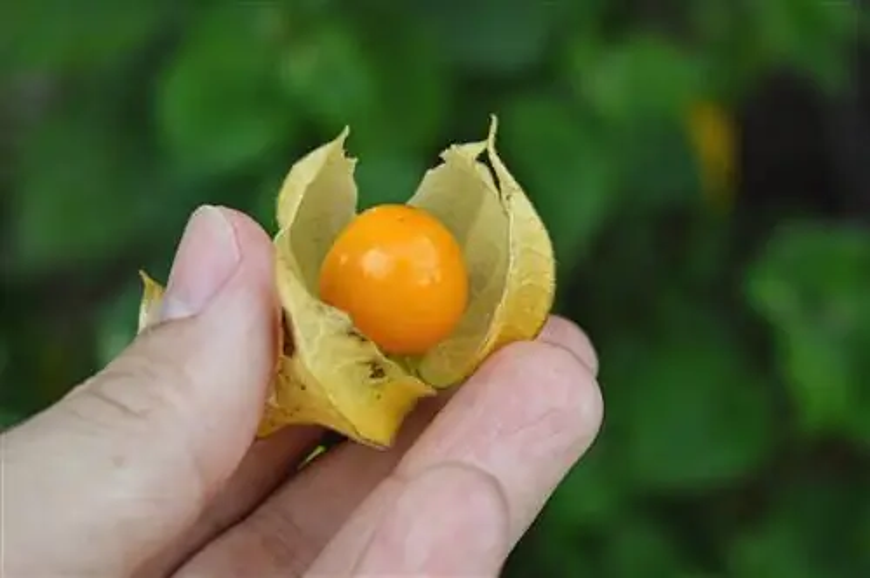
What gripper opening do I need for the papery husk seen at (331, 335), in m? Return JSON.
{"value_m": 0.042}
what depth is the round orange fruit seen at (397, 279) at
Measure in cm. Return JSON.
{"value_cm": 29.5}
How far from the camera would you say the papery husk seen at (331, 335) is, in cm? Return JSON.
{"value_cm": 29.1}
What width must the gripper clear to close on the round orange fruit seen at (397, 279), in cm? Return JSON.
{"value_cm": 1.8}
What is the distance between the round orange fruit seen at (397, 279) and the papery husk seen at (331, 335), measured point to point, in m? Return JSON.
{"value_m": 0.011}
